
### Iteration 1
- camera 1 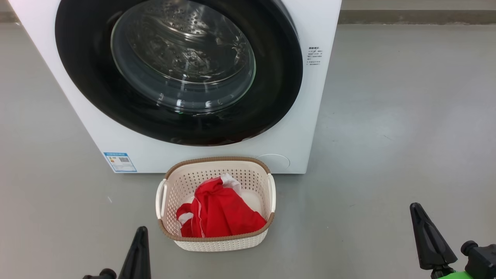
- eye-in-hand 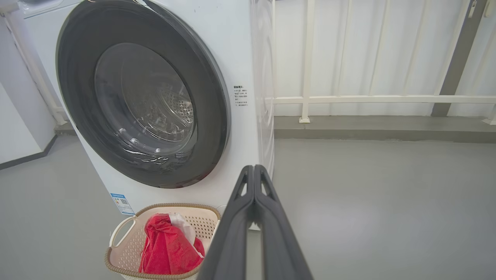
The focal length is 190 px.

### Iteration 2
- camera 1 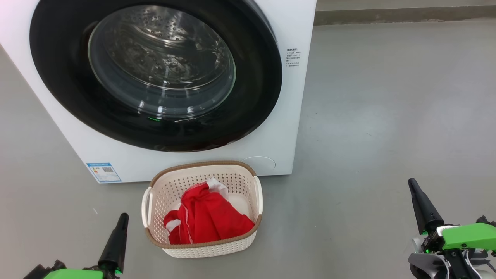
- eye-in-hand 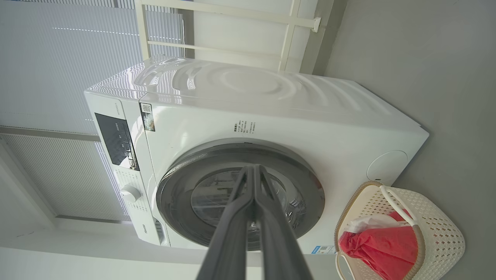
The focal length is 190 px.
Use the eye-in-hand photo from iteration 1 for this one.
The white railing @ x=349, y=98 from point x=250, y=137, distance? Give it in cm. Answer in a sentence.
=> As the crow flies, the white railing @ x=349, y=98 to point x=250, y=137 is 98.3 cm.
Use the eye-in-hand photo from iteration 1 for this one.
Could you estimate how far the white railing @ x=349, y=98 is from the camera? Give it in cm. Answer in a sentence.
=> The scene depth at the white railing @ x=349, y=98 is 118.6 cm.
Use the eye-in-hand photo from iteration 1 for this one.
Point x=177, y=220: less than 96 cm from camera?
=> Yes.
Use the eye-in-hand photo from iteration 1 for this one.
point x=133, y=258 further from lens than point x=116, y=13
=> Yes.
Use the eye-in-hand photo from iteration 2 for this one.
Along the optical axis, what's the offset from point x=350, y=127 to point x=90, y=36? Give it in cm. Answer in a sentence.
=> The distance from the camera to point x=90, y=36 exceeds that to point x=350, y=127 by 79.8 cm.
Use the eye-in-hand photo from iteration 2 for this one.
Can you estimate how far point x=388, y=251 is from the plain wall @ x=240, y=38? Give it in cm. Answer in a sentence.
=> The segment joining the plain wall @ x=240, y=38 and point x=388, y=251 has a length of 120.2 cm.
